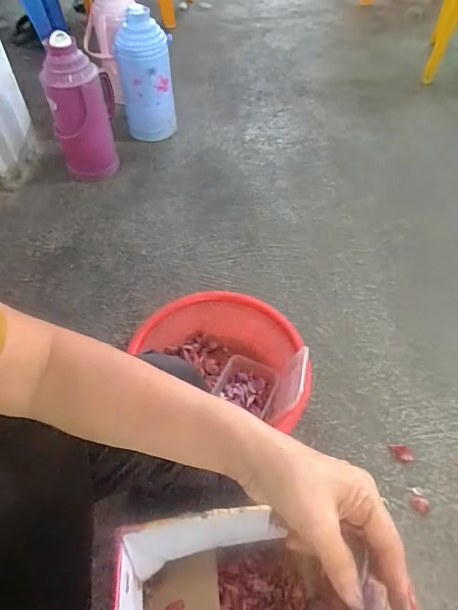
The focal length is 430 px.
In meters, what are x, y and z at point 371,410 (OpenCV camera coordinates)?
(0.291, 0.215, 0.883)

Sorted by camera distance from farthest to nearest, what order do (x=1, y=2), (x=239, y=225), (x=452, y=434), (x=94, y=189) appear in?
1. (x=1, y=2)
2. (x=94, y=189)
3. (x=239, y=225)
4. (x=452, y=434)

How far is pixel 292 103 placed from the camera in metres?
1.60

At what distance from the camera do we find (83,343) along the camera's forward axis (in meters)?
0.37

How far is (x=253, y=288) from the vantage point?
1.06m

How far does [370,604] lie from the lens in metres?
0.29

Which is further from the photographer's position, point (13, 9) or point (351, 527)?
point (13, 9)

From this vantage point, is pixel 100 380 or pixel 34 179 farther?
pixel 34 179

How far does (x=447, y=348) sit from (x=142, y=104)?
1.19 meters

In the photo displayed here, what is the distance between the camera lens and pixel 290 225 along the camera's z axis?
1.20m

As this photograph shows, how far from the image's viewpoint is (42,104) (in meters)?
1.70

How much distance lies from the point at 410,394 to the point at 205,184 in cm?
81.4

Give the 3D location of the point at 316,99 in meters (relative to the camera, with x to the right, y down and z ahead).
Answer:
(0.331, -0.776, 1.591)

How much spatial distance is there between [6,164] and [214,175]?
616 mm

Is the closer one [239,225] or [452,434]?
[452,434]

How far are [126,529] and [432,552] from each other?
1.691ft

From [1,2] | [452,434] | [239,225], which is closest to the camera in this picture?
[452,434]

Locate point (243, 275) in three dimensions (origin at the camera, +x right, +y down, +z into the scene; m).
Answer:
(0.036, -0.077, 1.093)

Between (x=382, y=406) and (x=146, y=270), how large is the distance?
645 millimetres

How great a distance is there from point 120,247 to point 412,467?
855mm

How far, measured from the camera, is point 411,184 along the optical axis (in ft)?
4.21

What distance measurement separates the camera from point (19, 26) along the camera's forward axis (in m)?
1.96

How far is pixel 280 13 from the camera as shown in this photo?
218.3 centimetres
